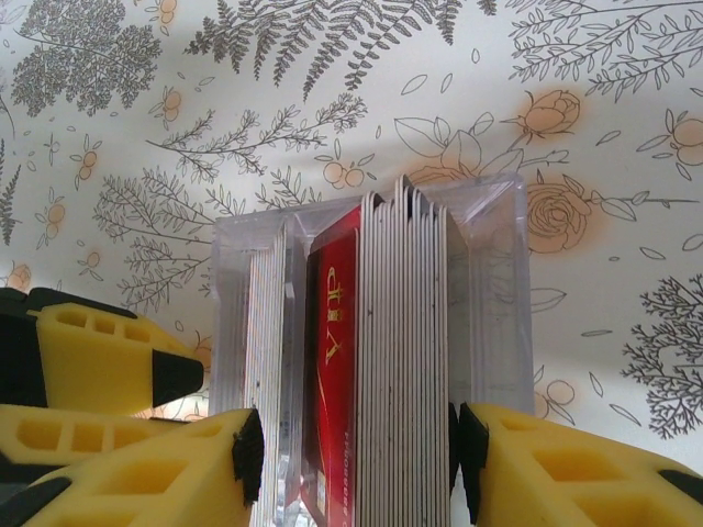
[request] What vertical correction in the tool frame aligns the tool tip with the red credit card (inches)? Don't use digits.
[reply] Down by one inch
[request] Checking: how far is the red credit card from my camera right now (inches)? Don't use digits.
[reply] Four inches
